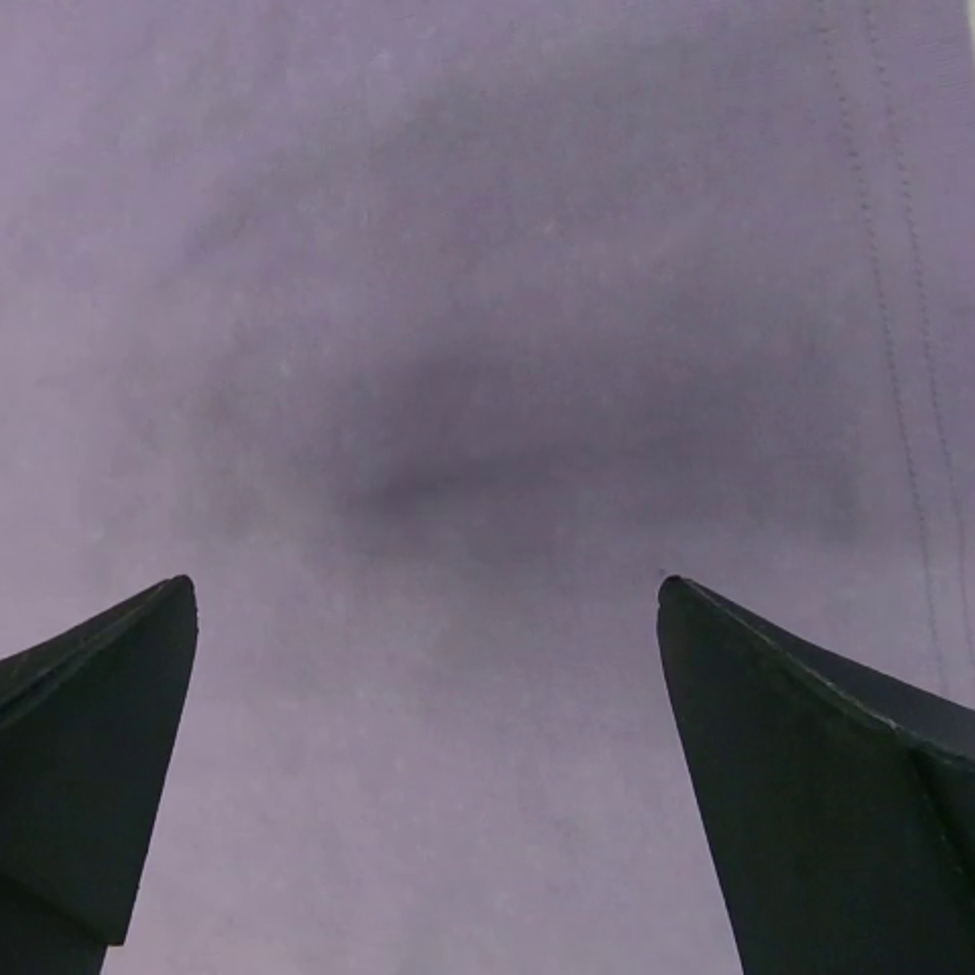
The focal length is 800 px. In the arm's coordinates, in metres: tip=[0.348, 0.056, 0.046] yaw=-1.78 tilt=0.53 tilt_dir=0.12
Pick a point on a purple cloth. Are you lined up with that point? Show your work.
Purple cloth: at (419, 323)
Where the gripper would land: (456, 520)
Gap right in the image: about -0.008 m
Gap up in the image: about 0.044 m
Image right, in the arm's axes = (cos(yaw), sin(yaw)) = (cos(-1.78), sin(-1.78)) = (-0.208, -0.978)
Image up, in the arm's axes = (-sin(yaw), cos(yaw)) = (0.978, -0.208)
Move = gap right * image right + gap up * image up = -0.008 * (-0.208, -0.978) + 0.044 * (0.978, -0.208) = (0.045, -0.001) m
New position = tip + move = (0.348, 0.056) + (0.045, -0.001) = (0.393, 0.055) m
Distance to move = sqrt(0.045^2 + (-0.001)^2) = 0.045 m
Lined up (within 0.02 m)? 0.045 >= 0.02, so no
